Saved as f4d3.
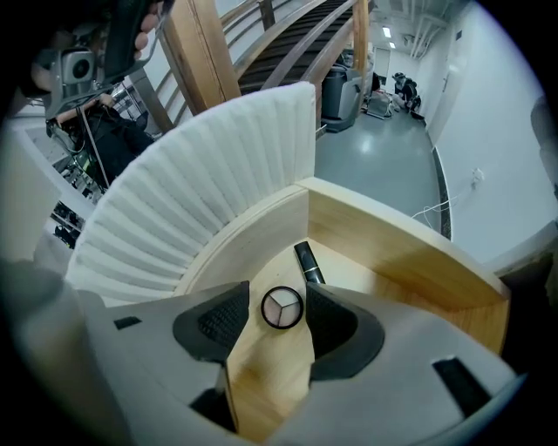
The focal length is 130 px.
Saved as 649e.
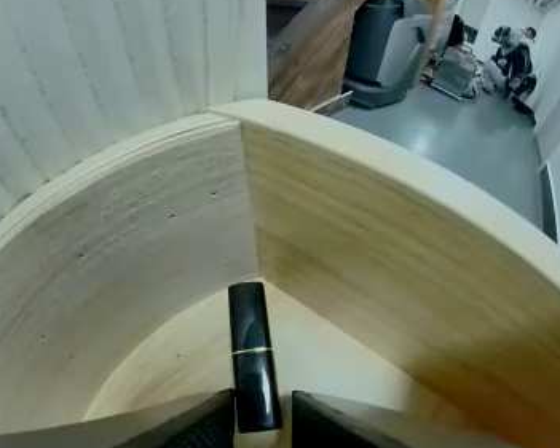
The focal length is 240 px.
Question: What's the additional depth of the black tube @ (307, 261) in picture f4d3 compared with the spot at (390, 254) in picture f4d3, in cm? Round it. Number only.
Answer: 5

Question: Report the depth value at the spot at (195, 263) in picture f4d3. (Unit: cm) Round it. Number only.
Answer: 9

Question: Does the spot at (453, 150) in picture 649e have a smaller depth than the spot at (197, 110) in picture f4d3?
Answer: No

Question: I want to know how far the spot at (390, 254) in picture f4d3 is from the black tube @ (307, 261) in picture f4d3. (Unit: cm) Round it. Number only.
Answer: 9

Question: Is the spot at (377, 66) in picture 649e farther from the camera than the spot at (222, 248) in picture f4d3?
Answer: Yes

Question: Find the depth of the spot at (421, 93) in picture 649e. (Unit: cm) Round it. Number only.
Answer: 179

